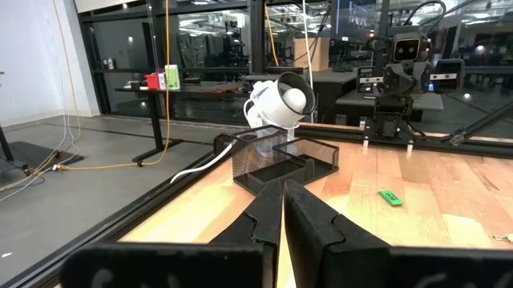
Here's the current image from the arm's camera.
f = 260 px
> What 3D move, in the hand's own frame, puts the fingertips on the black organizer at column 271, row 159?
1.5 cm right / 15.8 cm down / 41.3 cm forward
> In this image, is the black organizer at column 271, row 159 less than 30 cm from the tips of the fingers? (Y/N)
N
